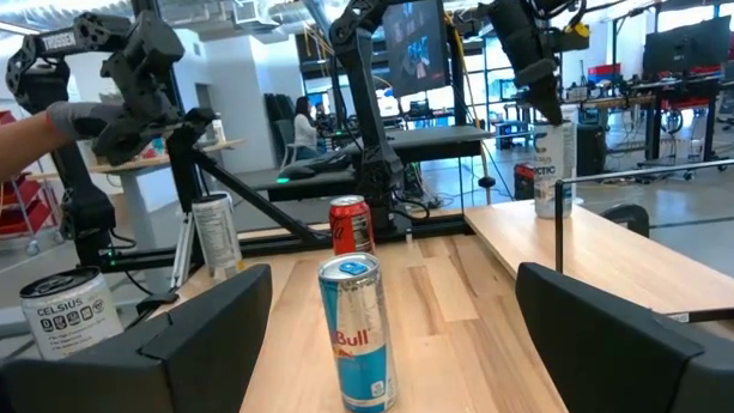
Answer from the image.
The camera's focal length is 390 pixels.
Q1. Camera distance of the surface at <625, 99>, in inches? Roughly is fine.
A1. It's 165 inches away.

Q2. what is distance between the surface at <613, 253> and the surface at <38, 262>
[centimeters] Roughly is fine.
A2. Estimated: 456 centimeters.

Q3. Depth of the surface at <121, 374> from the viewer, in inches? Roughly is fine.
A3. 2 inches or so.

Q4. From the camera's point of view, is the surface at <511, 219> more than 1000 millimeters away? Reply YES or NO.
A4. NO

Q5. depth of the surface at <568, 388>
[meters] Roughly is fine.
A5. The surface at <568, 388> sits about 0.09 meters away.

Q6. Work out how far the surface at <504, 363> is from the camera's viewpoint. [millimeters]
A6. Maybe 387 millimeters.

